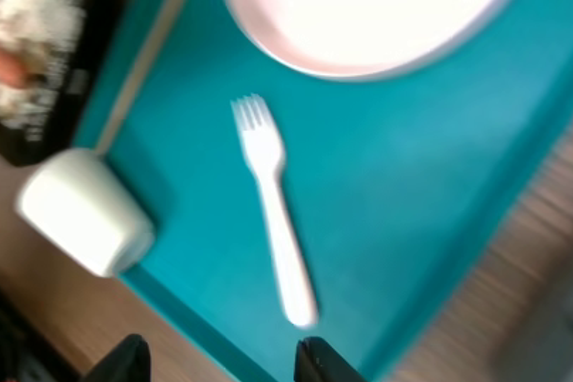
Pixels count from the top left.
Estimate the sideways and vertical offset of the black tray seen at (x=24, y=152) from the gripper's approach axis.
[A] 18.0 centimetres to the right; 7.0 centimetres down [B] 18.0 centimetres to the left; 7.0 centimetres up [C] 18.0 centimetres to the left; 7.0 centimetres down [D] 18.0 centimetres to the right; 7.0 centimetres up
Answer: C
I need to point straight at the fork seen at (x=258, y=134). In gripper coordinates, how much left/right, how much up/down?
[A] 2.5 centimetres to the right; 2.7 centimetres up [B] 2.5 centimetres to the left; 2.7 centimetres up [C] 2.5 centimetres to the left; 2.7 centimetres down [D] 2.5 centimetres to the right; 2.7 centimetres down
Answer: D
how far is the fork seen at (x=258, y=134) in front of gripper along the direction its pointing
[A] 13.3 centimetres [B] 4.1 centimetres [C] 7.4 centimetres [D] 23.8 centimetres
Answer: D
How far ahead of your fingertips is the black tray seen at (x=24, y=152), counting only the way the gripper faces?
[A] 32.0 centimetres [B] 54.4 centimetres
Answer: A
